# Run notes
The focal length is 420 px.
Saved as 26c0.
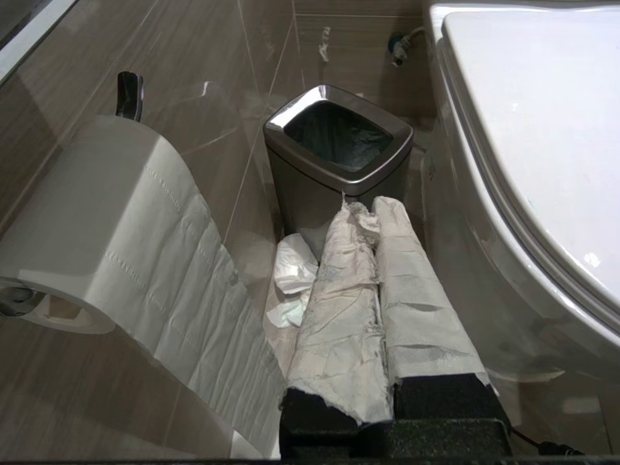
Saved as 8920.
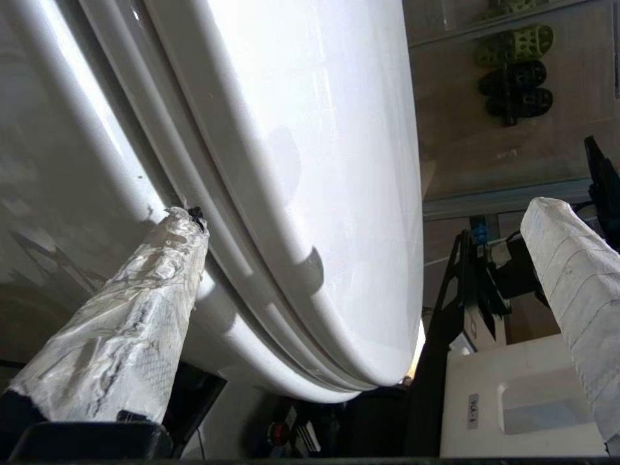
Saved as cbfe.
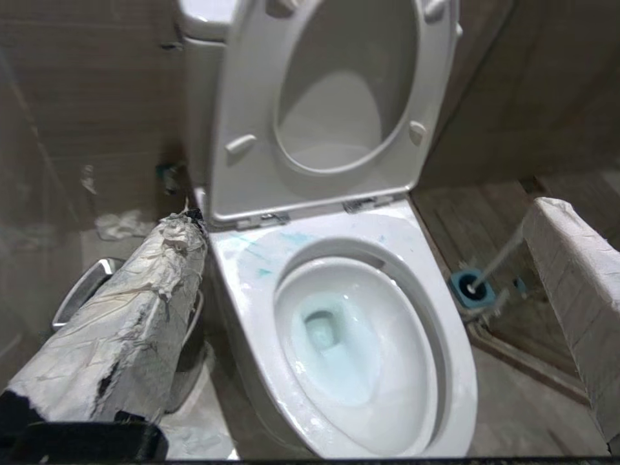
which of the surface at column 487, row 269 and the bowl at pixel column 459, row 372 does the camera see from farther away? surface at column 487, row 269
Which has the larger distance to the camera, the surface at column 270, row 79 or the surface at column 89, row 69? surface at column 89, row 69
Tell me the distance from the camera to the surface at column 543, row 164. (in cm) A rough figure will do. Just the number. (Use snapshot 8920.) 137
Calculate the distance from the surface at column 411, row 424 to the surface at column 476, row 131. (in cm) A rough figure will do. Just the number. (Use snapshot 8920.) 119
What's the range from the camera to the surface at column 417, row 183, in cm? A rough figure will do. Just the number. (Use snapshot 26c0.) 105
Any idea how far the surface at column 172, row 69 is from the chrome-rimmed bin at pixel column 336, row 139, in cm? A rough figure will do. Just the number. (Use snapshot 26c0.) 41
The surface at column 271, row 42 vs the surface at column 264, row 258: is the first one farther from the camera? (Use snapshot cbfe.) no
